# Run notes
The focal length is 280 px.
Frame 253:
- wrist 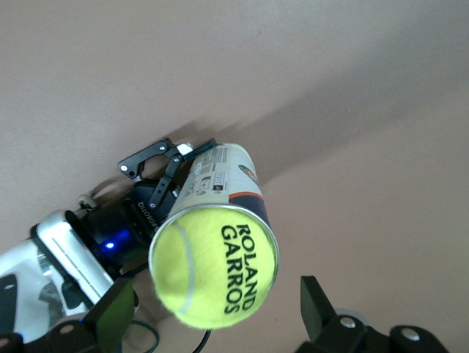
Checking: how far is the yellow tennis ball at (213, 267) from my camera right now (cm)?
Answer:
Approximately 13.6 cm.
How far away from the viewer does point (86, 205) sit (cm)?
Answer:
Approximately 34.8 cm.
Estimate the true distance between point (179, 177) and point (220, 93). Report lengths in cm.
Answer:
Approximately 10.8 cm.
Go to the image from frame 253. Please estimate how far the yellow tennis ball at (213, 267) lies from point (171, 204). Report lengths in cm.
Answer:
Approximately 19.0 cm.
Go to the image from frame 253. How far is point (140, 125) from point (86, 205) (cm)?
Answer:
Approximately 12.0 cm.
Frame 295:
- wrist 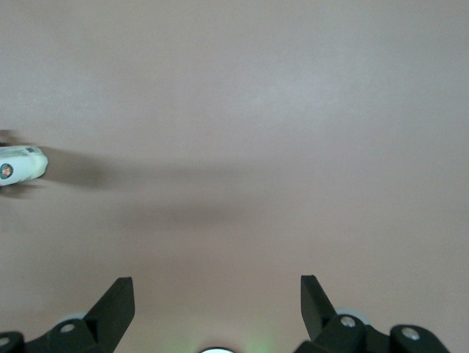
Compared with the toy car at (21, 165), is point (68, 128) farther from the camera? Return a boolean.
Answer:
True
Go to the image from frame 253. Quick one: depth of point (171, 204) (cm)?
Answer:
Approximately 31.5 cm.
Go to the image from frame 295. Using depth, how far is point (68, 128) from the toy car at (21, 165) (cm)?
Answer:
Approximately 12.7 cm.
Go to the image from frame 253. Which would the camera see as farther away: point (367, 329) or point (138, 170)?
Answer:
Point (138, 170).
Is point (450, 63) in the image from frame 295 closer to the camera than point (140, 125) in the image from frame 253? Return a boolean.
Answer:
False
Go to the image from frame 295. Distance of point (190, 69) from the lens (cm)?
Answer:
Approximately 58.0 cm.
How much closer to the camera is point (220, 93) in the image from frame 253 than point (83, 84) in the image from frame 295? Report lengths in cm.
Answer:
26.9 cm.
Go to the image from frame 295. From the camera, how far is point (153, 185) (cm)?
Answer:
Approximately 62.8 cm.
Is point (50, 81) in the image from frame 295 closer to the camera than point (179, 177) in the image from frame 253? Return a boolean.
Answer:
False
